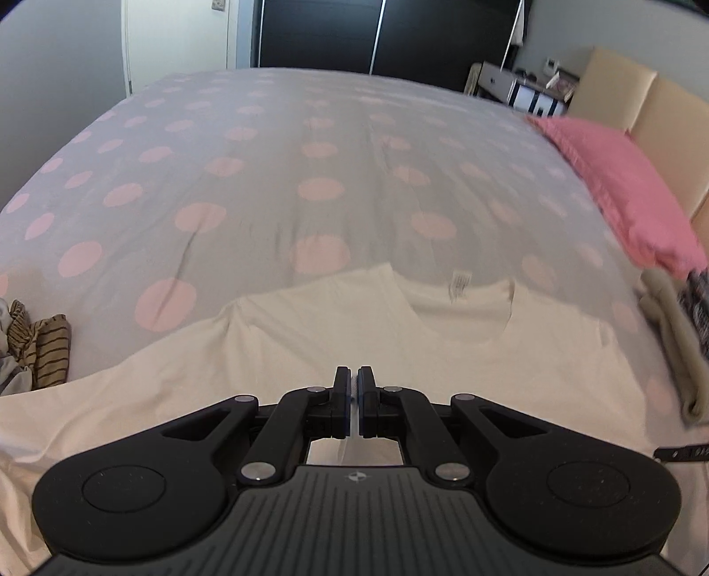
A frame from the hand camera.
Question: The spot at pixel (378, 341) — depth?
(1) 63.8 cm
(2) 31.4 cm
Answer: (2) 31.4 cm

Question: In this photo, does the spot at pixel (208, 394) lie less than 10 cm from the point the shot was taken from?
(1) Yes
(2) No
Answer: (2) No

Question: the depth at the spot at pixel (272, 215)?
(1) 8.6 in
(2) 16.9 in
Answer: (2) 16.9 in

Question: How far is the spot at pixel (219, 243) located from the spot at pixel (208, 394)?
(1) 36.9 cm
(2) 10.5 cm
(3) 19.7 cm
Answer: (3) 19.7 cm

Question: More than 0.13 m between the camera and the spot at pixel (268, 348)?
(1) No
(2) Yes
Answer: (2) Yes

